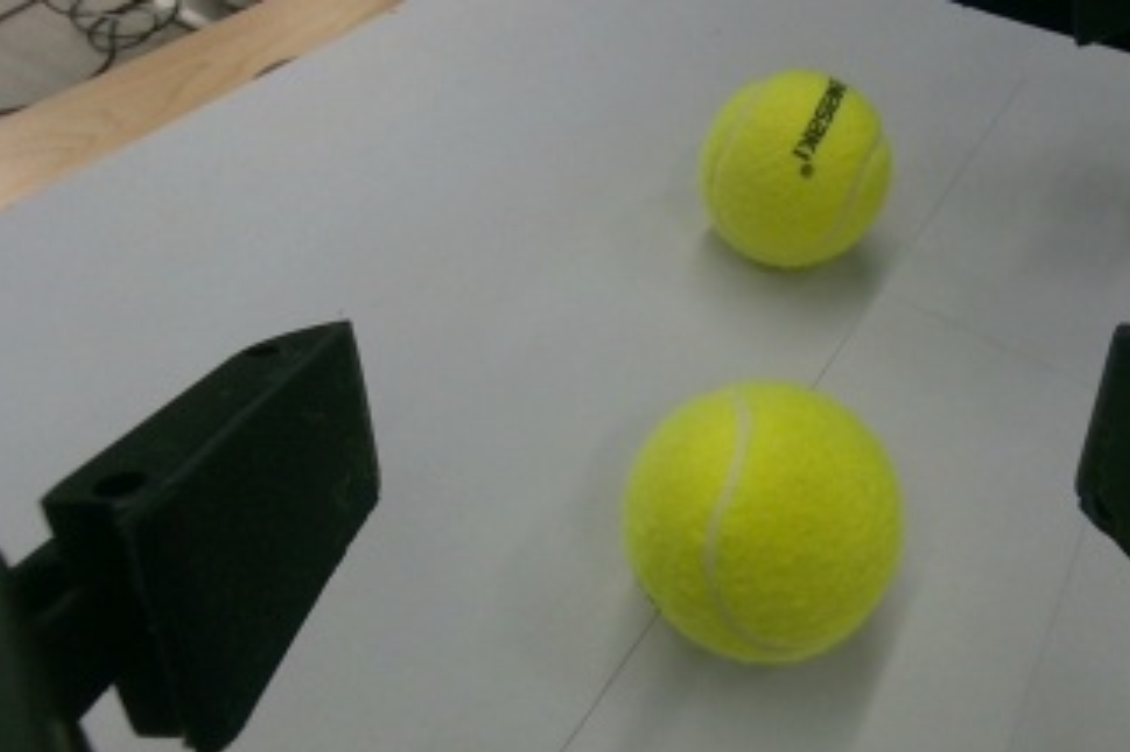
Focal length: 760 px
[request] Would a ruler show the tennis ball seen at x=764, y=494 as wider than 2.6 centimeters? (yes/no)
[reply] yes
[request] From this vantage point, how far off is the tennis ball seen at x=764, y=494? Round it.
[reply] 16 centimeters
